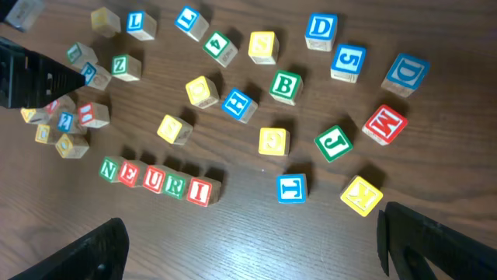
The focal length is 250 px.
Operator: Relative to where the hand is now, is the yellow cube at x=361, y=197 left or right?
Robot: Right.
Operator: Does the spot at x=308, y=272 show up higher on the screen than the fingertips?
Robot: No.
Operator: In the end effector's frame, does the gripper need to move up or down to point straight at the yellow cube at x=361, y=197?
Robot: Down.
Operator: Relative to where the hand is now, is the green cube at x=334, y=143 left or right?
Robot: Right.
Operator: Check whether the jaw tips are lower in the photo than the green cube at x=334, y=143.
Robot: Yes.
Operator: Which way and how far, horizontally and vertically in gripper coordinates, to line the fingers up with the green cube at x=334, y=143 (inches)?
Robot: 3.7 inches right; 1.8 inches down.
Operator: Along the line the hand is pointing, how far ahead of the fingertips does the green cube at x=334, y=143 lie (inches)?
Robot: 6.7 inches.
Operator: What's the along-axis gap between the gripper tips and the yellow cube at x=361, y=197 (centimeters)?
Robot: 13.6 centimeters.
